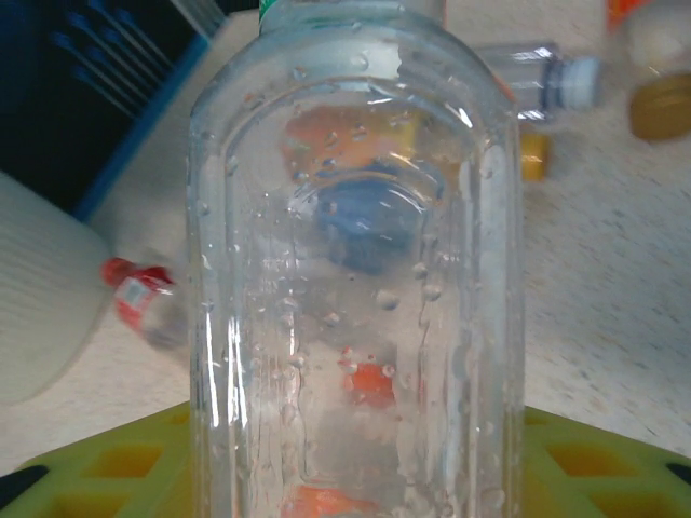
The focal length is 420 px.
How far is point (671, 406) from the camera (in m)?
0.209
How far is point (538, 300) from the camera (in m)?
0.261
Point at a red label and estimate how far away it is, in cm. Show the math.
Location: (135, 294)
Edges: (122, 318), (159, 266)
Size in pixels = √((159 - 122)² + (318 - 266)²) = 64 px
True size ≈ 5.2 cm
Depth = focal length · true size / size in pixels = 420 · 5.2 / 64 = 34.1 cm
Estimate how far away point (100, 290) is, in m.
0.460
